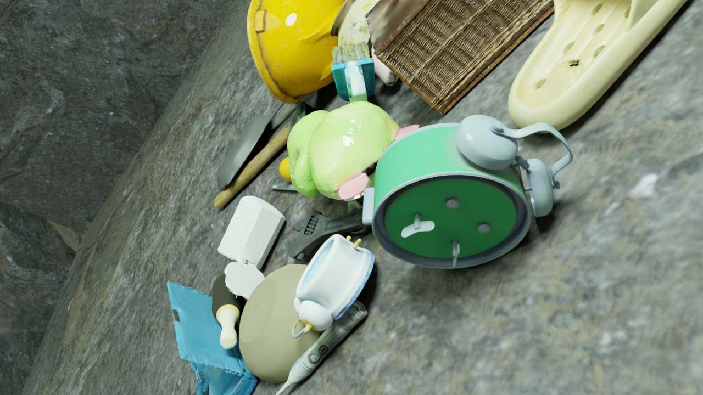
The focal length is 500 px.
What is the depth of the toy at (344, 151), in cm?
62.6
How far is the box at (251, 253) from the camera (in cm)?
75.8
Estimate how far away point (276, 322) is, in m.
0.606
